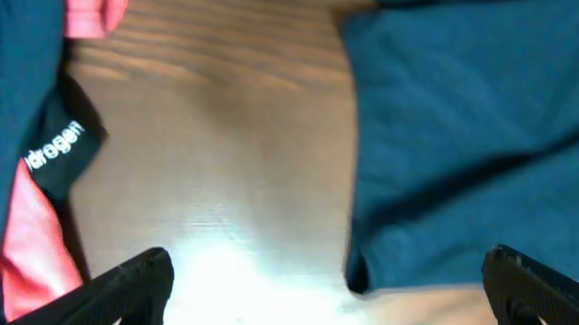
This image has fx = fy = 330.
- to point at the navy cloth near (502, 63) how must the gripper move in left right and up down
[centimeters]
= right: 17.1; up: 0.3
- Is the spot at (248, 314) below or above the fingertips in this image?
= below
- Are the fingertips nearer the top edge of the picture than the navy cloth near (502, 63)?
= no
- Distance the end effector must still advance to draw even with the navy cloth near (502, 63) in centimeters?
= 25.8
